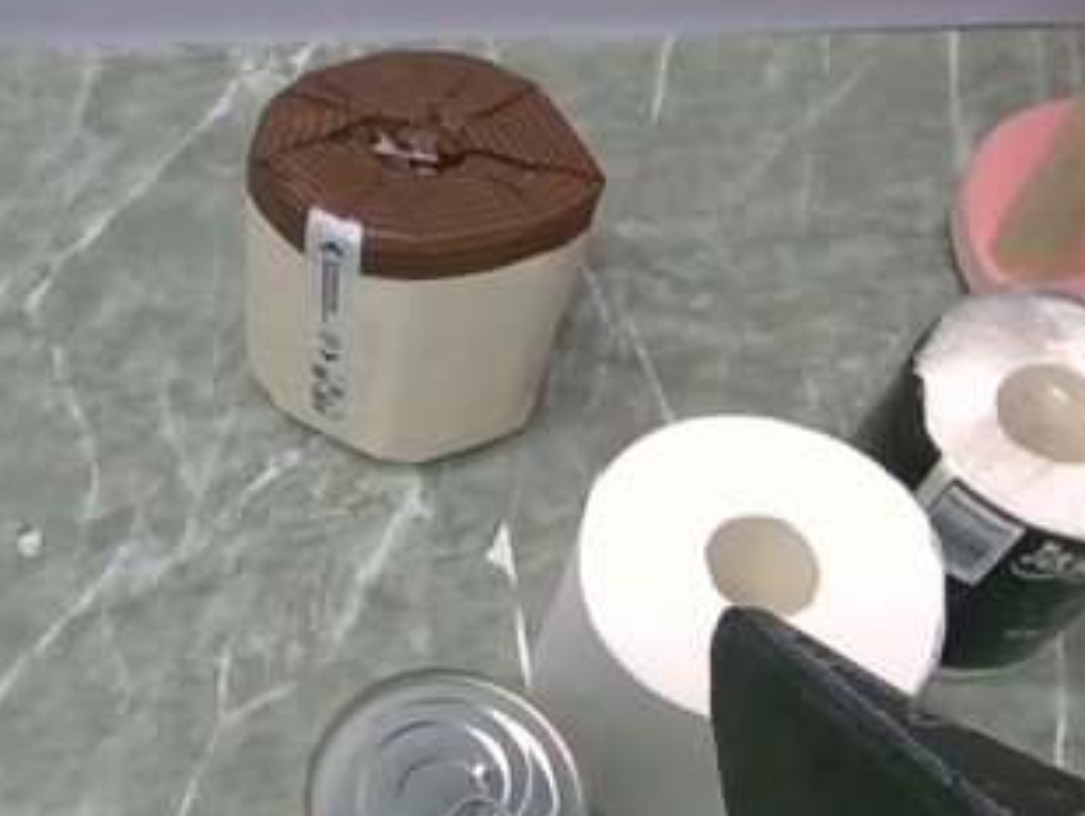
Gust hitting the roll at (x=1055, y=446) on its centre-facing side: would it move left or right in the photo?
Right
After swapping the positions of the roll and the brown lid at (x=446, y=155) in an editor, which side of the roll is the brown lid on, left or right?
Right
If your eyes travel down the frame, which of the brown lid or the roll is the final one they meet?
The roll
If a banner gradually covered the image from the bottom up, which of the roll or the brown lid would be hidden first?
The roll
